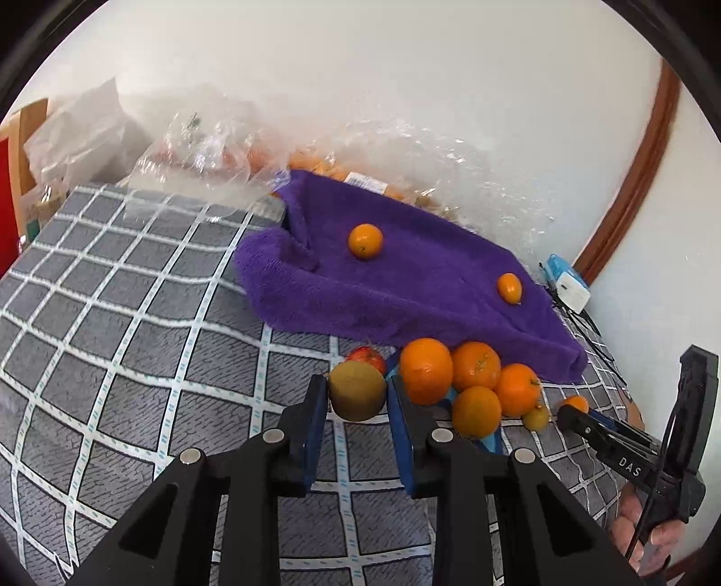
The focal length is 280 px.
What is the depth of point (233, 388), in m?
0.125
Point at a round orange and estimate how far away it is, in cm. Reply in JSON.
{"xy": [424, 365], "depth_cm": 14.6}
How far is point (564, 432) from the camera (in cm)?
18.6
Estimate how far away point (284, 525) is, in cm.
8.8
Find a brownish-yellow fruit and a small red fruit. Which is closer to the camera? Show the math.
Brownish-yellow fruit: pixel (356, 385), depth ≈ 11.2 cm
Small red fruit: pixel (364, 353), depth ≈ 15.4 cm
Comparison: 11.2 < 15.4
Answer: brownish-yellow fruit
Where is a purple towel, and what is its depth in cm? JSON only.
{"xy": [434, 275], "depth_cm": 27.9}
